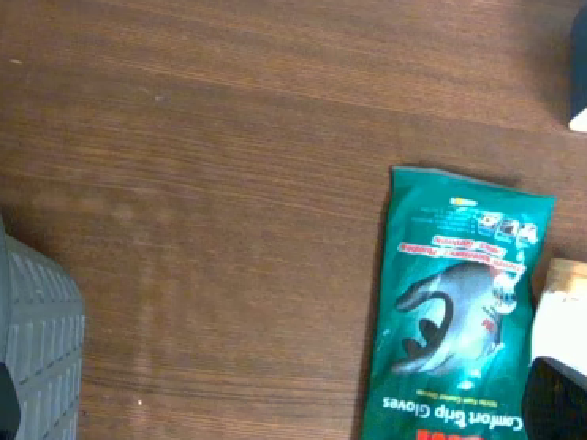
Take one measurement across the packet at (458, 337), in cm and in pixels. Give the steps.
True span ~ 12.6 cm
Edge pixels: (376, 327), (529, 347)
Span in pixels = sqrt((529 - 376)**2 + (347 - 327)**2) = 154 px
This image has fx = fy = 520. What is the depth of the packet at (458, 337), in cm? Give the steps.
Depth = focal length * true span / span in pixels = 520 * 12.6 / 154 = 42.5 cm
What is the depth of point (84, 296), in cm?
42.3
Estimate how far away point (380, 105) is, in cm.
47.1
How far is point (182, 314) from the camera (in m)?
0.427
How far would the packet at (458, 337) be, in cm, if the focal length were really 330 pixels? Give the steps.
Depth = focal length * true span / span in pixels = 330 * 12.6 / 154 = 27.0 cm
